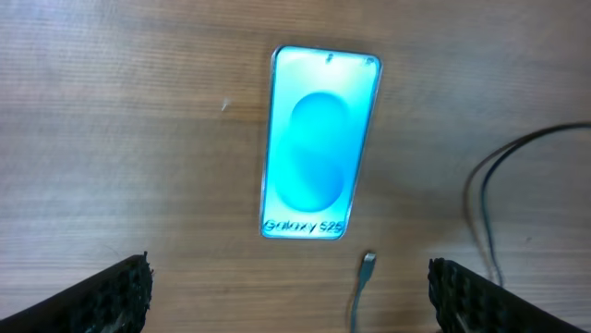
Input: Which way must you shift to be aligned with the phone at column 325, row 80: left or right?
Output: Right, no doubt.
